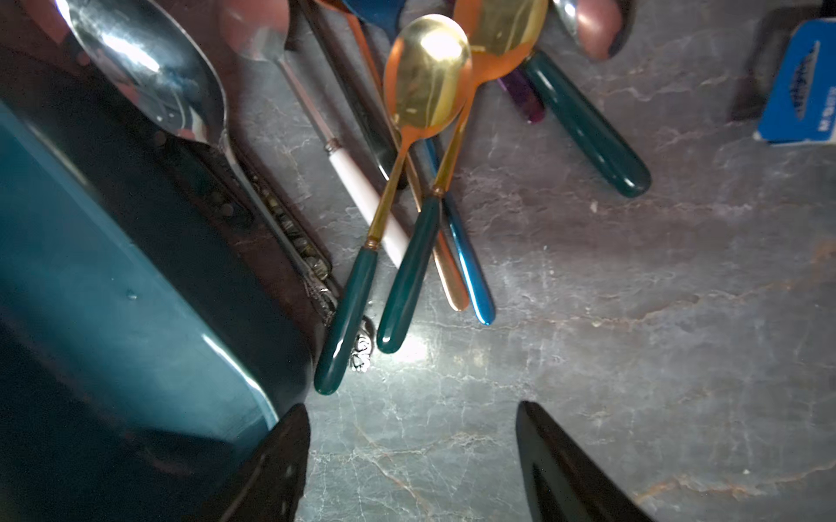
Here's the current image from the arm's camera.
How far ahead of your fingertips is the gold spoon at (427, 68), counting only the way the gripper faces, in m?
0.087 m.

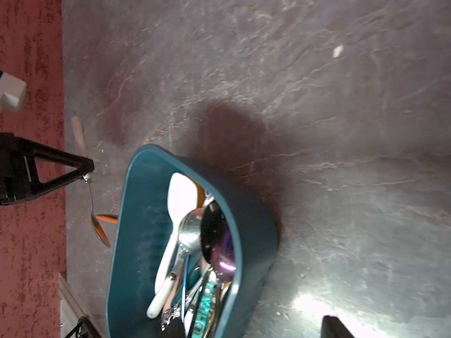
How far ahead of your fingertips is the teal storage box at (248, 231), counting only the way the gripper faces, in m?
0.067 m.

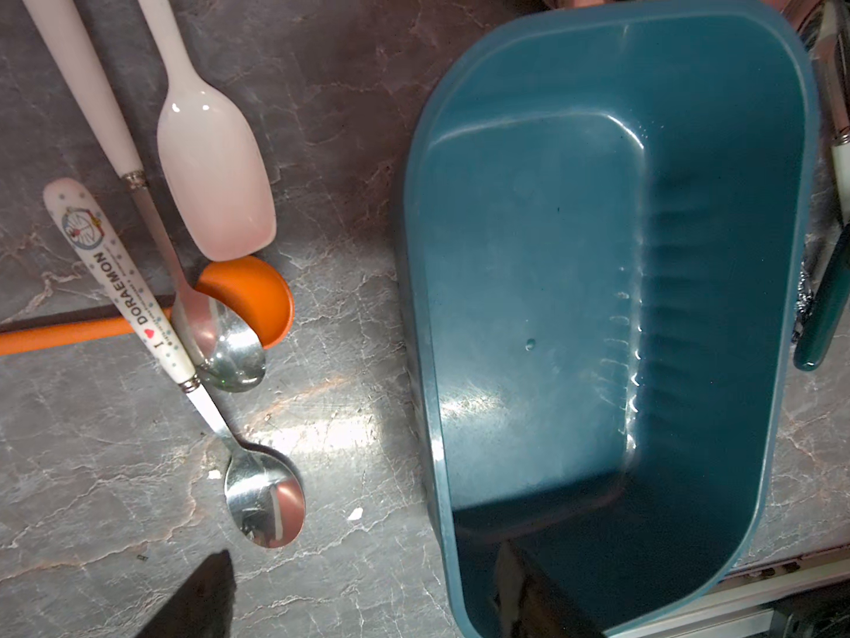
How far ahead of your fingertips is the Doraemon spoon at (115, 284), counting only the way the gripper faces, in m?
0.081 m.

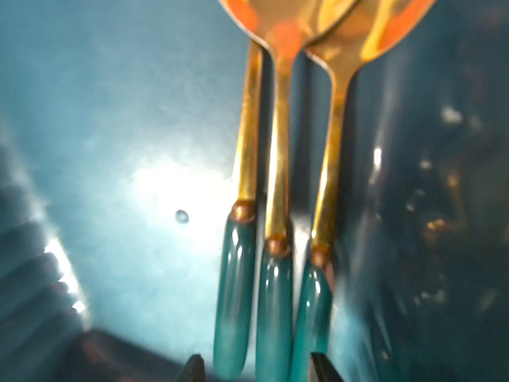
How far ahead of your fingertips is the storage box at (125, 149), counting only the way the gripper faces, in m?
0.033 m.

